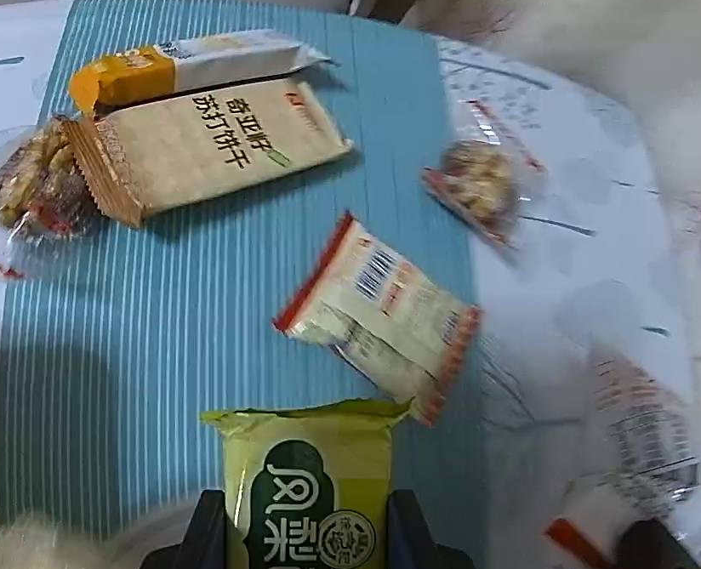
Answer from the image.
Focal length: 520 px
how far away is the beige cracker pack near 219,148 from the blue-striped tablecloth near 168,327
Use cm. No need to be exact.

approx. 8 centimeters

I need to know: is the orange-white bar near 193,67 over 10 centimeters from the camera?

yep

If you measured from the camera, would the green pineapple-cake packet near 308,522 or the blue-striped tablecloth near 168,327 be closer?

the green pineapple-cake packet

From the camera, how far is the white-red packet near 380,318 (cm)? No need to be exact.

approx. 23 centimeters

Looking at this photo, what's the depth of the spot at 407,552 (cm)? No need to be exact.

approx. 9 centimeters

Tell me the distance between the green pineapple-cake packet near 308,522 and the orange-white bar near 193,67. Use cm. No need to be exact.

approx. 20 centimeters

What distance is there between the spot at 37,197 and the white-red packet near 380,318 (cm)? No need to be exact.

approx. 15 centimeters

